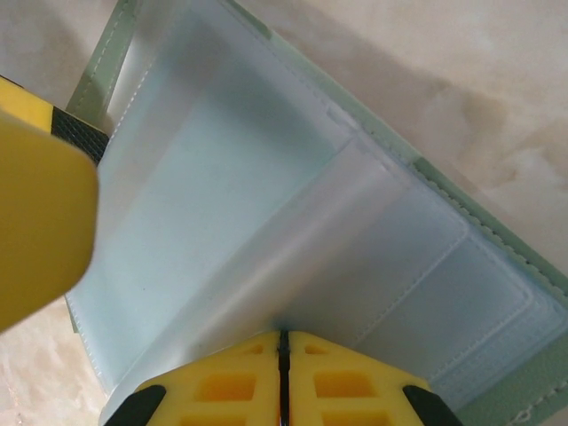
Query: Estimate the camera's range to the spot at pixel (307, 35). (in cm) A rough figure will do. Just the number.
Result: 9
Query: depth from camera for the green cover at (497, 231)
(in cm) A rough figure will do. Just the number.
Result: 8
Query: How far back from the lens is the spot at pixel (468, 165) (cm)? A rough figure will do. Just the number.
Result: 8
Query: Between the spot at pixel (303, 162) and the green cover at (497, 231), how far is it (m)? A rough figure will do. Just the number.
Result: 0.05
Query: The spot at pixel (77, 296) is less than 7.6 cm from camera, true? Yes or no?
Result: no
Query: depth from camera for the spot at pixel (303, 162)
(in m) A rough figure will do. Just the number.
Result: 0.08
